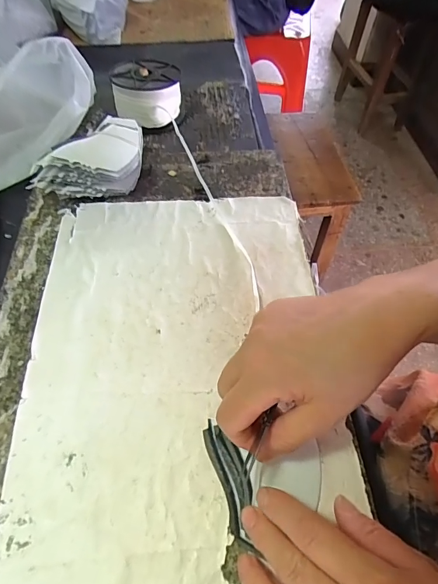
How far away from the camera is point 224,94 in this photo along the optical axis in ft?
1.925

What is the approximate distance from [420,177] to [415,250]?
1.499ft

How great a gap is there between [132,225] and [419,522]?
0.383 m

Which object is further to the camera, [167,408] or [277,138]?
[277,138]

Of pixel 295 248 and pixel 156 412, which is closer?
pixel 156 412

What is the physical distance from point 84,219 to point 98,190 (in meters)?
0.035

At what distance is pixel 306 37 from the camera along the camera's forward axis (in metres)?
1.361

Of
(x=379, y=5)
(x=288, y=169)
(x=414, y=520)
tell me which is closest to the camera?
(x=414, y=520)

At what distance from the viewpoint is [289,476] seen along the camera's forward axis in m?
0.269

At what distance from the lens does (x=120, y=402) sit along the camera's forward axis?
0.301 m

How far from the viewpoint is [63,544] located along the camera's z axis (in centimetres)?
24.6

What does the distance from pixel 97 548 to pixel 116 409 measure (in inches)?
3.54

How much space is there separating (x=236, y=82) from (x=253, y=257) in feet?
1.188

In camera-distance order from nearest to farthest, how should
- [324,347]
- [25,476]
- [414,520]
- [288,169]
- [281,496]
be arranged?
[324,347], [281,496], [25,476], [414,520], [288,169]

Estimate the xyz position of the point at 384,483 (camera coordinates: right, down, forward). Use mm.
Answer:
(157, 182, 364)

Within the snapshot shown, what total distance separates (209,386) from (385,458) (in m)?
0.203

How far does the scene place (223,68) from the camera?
694 mm

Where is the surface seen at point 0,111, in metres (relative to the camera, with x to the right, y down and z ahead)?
(-0.276, -0.228, 0.486)

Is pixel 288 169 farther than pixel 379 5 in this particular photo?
No

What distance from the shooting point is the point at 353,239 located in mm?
1441

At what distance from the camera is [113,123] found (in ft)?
1.401

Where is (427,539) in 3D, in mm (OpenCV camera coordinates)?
(169, 200, 310)

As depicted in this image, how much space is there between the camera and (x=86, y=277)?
369 mm
